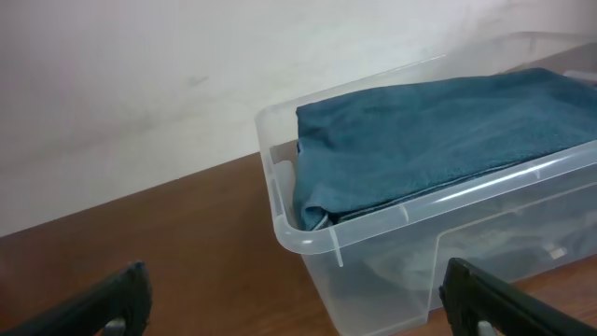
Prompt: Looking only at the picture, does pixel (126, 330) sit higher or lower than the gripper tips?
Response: In the picture, pixel (126, 330) appears lower than the gripper tips.

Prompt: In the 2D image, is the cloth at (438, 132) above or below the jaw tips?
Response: The cloth at (438, 132) appears above the jaw tips in the 2D image.

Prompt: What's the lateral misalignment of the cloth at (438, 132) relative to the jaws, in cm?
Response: Just about 13 centimeters to the right.

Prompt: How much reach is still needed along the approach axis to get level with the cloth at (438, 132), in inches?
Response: Still 8 inches.

